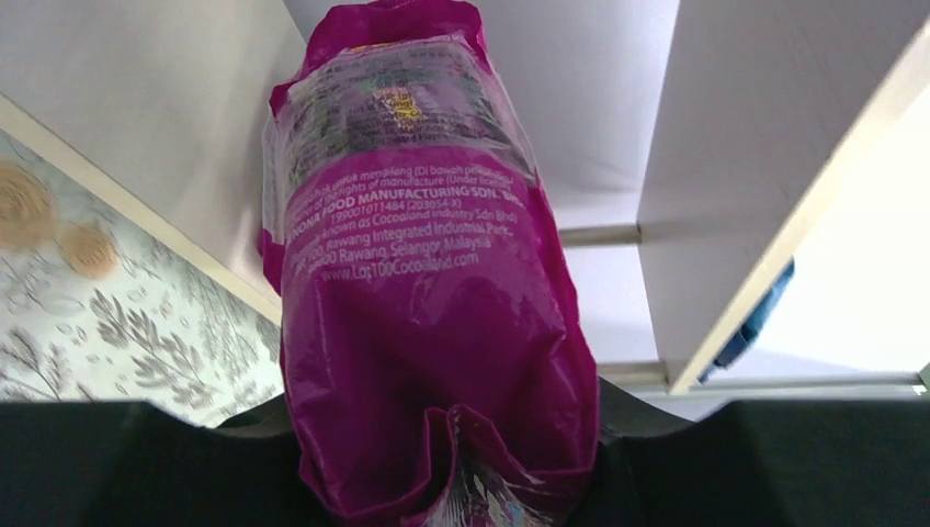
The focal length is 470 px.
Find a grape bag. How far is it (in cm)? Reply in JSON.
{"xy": [437, 362], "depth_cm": 7.0}
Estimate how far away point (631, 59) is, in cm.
42.4
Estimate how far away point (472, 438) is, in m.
0.066
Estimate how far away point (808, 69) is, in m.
0.178
